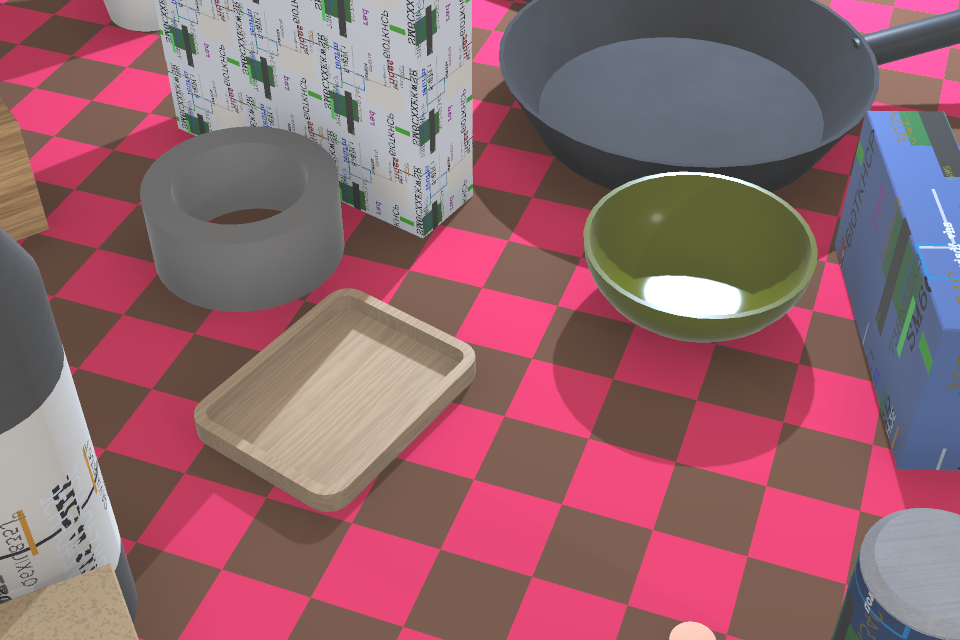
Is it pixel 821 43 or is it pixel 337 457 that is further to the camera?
pixel 821 43

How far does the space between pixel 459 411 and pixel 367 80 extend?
7.56 inches

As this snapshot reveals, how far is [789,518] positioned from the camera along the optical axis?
61.2cm

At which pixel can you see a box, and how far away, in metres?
[908,279], 0.619 metres

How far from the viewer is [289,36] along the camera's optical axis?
731 mm

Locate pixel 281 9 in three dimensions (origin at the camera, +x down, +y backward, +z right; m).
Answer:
(-0.172, -0.722, -0.110)

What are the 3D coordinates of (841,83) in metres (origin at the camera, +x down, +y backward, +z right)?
(-0.154, -0.846, 0.235)

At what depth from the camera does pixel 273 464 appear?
62.0cm

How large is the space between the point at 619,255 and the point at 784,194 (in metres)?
0.131

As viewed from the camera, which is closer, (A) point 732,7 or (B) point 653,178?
(B) point 653,178

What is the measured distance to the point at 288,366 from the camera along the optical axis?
68.2 centimetres

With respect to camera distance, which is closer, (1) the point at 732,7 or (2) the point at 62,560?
(2) the point at 62,560

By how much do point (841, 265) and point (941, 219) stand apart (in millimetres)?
119

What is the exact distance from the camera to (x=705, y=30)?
3.018ft

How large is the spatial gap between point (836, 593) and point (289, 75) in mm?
413

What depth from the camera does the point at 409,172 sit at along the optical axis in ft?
2.418

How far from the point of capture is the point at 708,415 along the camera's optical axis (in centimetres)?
66.0

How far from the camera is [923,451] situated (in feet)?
2.045
